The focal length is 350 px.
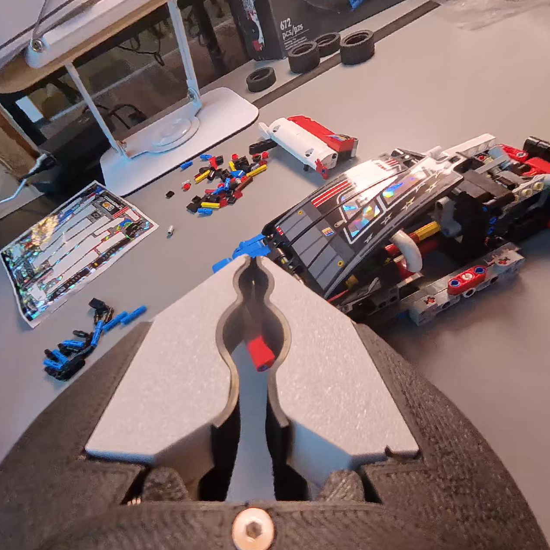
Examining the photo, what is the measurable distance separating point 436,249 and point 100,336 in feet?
0.914

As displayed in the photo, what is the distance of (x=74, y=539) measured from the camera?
0.046 meters

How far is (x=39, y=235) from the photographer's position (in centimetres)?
44.5

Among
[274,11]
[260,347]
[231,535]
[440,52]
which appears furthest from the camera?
[274,11]

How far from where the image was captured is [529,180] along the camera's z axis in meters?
0.230

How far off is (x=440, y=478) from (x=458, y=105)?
1.248ft

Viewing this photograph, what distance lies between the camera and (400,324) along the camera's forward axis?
22.6cm

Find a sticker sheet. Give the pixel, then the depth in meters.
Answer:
(73, 241), 0.400 meters

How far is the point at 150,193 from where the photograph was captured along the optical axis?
0.428 m

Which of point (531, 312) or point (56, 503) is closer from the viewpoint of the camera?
point (56, 503)

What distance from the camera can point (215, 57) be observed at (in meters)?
1.900

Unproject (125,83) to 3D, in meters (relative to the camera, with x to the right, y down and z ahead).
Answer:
(-1.393, -1.761, 3.259)

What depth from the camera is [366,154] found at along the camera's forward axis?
0.348m

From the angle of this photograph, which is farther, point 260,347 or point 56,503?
point 260,347

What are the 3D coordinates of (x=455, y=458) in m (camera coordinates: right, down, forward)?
(0.033, 0.034, 0.064)

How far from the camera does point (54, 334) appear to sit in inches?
12.41

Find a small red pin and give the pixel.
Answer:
[260, 353]

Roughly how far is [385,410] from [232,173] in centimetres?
35.3

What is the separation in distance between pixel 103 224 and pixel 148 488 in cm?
40.1
